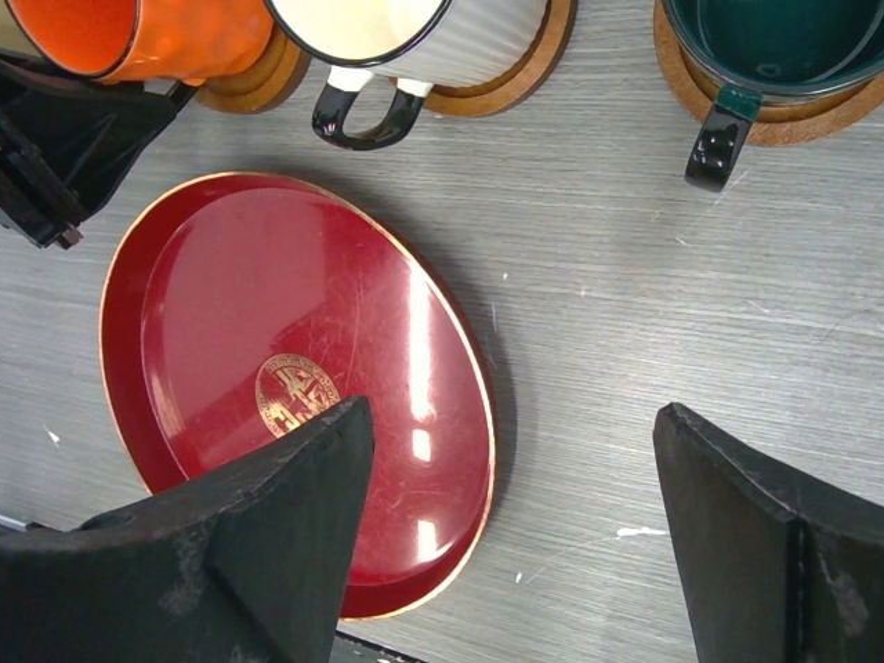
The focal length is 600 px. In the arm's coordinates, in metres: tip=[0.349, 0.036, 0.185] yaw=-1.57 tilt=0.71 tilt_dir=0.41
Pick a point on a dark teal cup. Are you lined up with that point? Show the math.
Dark teal cup: pixel (786, 51)
Where the gripper would land, going straight down: (625, 299)
Error right in the image ≈ 0.067 m
Error up in the image ≈ 0.112 m
Image right, in the arm's axes = (cos(yaw), sin(yaw)) = (cos(-1.57), sin(-1.57)) = (0.001, -1.000)
Image up, in the arm's axes = (-sin(yaw), cos(yaw)) = (1.000, 0.001)
Move = error right × image right + error up × image up = 0.067 × (0.001, -1.000) + 0.112 × (1.000, 0.001) = (0.112, -0.067) m
Goal = tip + move = (0.349, 0.036) + (0.112, -0.067) = (0.461, -0.031) m
Distance to move = √(0.112² + (-0.067)²) = 0.131 m
Lined up (within 0.02 m)? 0.131 ≥ 0.02, so no
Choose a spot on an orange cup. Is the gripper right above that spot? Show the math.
Orange cup: pixel (200, 44)
Where the gripper would land, going straight down: (625, 299)
Error right in the image ≈ -0.194 m
Error up in the image ≈ 0.122 m
Image right, in the arm's axes = (cos(yaw), sin(yaw)) = (cos(-1.57), sin(-1.57)) = (0.001, -1.000)
Image up, in the arm's axes = (-sin(yaw), cos(yaw)) = (1.000, 0.001)
Move = error right × image right + error up × image up = -0.194 × (0.001, -1.000) + 0.122 × (1.000, 0.001) = (0.122, 0.194) m
Goal = tip + move = (0.349, 0.036) + (0.122, 0.194) = (0.471, 0.230) m
Distance to move = √(0.122² + 0.194²) = 0.229 m
Lined up (within 0.02 m)? 0.229 ≥ 0.02, so no
